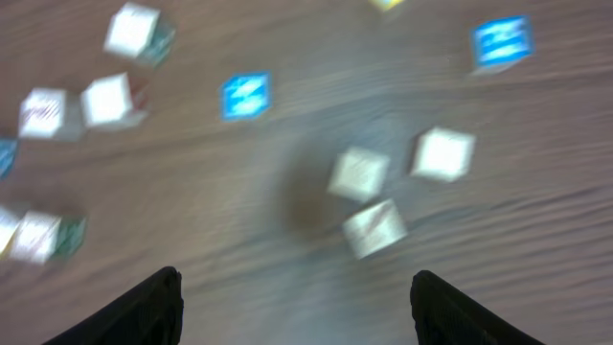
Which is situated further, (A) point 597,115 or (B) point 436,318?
(A) point 597,115

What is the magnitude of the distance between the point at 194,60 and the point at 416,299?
10.20 inches

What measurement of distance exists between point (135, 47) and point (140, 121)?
6.2 cm

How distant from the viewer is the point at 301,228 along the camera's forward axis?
0.849ft

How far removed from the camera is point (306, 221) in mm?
259

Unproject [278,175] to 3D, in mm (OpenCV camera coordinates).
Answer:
(-22, 4, 262)

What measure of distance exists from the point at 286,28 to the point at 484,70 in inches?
6.54

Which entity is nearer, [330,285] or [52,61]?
[330,285]

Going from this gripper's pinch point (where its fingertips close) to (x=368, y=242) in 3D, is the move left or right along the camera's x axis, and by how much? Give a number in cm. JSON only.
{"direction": "right", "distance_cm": 4.7}

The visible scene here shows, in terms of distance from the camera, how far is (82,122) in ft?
0.914

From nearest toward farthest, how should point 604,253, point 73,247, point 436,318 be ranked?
point 436,318 < point 604,253 < point 73,247

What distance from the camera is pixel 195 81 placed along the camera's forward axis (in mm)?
271

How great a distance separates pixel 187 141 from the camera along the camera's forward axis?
0.885 feet

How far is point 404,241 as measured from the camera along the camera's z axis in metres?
0.251

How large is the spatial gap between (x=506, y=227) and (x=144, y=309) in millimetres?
262

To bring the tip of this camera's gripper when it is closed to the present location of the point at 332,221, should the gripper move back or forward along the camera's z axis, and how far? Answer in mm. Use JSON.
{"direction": "forward", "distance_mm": 162}

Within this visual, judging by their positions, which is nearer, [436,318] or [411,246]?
[436,318]

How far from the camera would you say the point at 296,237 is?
0.849 feet

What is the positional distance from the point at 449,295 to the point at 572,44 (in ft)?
0.907

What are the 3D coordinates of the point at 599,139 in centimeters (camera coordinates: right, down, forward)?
(23.0, -2.5, 23.9)

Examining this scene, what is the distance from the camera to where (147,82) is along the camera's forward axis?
275mm

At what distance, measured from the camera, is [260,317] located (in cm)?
26.0

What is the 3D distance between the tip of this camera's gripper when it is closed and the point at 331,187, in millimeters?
137

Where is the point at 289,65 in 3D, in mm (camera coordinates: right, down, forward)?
(-12, -90, 264)

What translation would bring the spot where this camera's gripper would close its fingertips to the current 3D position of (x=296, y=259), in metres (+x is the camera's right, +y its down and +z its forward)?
(-0.006, 0.038, 0.164)

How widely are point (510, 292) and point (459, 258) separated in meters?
0.047

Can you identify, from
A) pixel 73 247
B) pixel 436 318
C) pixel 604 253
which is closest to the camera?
pixel 436 318
